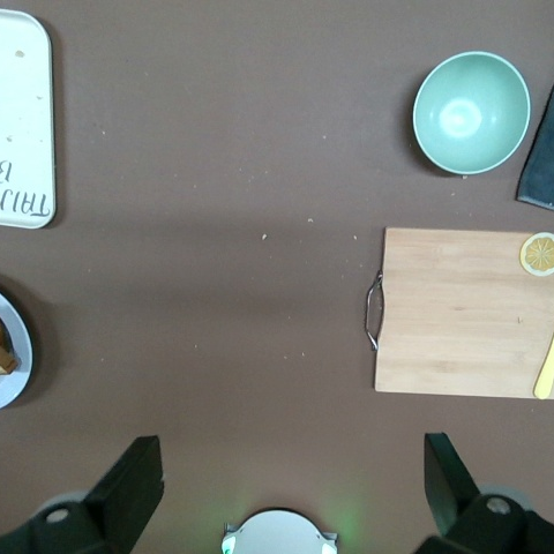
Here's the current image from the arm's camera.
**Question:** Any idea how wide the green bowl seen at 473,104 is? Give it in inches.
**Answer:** ~5.1 in

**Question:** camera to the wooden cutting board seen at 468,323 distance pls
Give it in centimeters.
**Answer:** ~61.2 cm

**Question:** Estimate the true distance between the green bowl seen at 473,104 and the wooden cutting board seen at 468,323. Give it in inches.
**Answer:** ~11.2 in

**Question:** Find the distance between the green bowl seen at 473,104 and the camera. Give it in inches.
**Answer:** ~21.3 in

